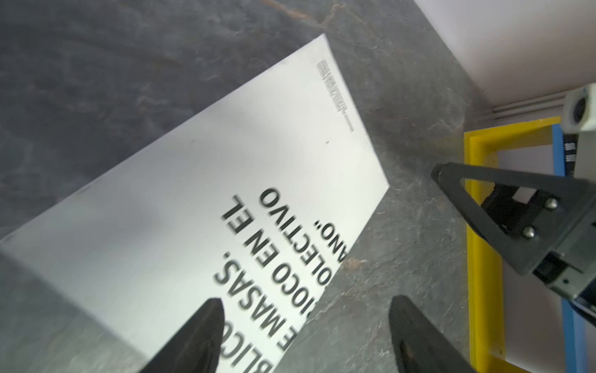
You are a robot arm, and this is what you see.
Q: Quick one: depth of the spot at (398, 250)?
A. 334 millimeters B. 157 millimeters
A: A
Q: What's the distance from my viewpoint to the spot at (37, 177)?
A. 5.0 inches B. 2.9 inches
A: A
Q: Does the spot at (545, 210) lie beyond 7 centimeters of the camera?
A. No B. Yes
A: B
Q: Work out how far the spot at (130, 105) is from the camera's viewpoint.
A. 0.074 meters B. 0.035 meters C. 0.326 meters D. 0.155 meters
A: D
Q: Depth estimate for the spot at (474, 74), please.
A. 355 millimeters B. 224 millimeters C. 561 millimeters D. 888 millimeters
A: C
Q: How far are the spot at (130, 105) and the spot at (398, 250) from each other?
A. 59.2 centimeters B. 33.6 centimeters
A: B
